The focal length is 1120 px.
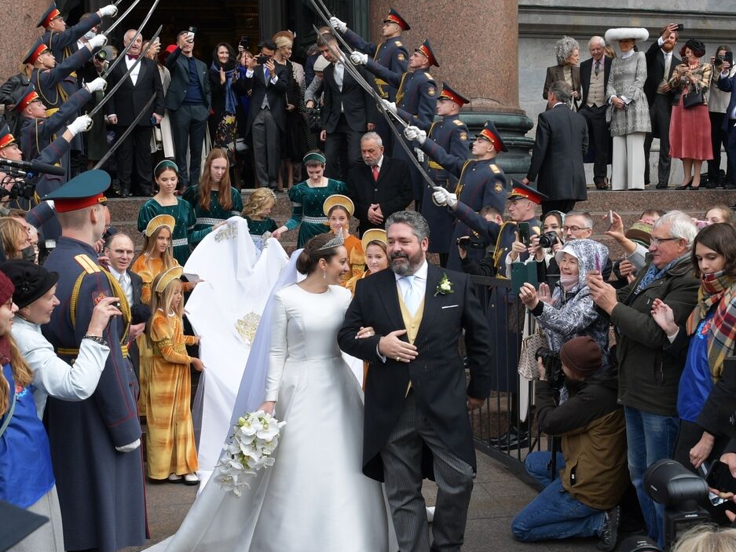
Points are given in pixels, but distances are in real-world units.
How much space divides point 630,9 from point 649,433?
45.5 feet

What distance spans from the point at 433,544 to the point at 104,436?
6.09ft

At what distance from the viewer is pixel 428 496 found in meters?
7.36

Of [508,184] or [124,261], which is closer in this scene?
[124,261]

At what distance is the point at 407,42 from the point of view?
12531mm

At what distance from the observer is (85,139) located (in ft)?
42.8

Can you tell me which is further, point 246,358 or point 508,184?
point 508,184

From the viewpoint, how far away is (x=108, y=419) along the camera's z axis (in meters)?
5.21

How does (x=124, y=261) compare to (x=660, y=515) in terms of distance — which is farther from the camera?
(x=124, y=261)

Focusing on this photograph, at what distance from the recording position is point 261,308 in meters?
8.96

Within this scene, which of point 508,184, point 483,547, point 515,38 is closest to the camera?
point 483,547

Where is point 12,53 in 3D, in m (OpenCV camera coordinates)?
(-3.50, -2.19, 11.00)

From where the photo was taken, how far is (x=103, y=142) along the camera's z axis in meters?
13.0

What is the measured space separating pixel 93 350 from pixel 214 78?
9.51 meters

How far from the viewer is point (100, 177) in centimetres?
539

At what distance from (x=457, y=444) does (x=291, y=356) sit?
101 cm

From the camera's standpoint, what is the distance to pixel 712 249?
5.42m

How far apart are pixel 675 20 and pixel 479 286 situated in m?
11.8

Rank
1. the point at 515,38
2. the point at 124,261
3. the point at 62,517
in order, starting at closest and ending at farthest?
the point at 62,517, the point at 124,261, the point at 515,38

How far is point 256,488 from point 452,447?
1101mm

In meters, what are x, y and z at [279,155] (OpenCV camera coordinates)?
(-1.07, -1.45, 13.57)

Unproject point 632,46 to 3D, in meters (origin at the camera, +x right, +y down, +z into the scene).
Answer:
(3.25, -2.82, 13.85)

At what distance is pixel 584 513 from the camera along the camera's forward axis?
645 cm
